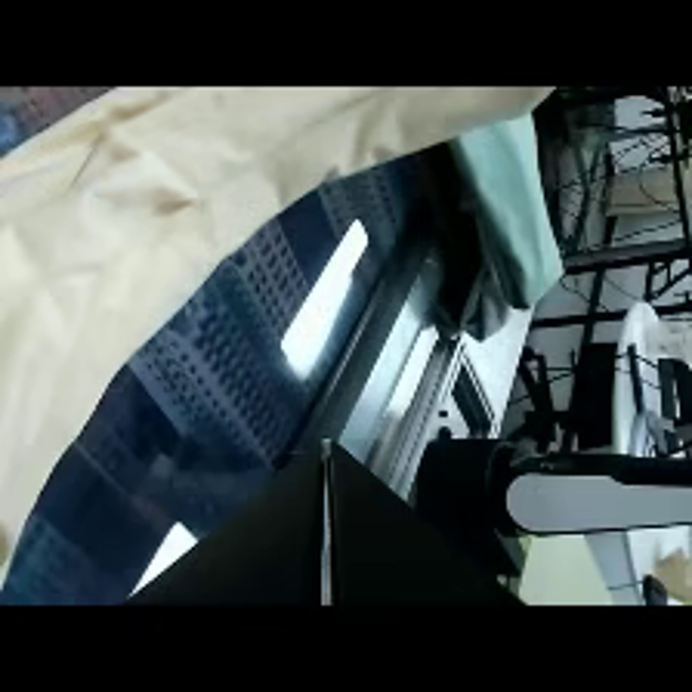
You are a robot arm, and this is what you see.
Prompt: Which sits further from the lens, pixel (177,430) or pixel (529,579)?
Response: pixel (529,579)

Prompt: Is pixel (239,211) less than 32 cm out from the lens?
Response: no

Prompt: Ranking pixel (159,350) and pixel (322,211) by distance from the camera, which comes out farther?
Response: pixel (322,211)

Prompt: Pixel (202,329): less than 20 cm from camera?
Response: no

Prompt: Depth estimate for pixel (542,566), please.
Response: 92.3 cm

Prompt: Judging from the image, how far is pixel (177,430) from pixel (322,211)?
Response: 25.1 cm

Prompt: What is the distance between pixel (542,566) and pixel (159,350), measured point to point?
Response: 64.5 cm

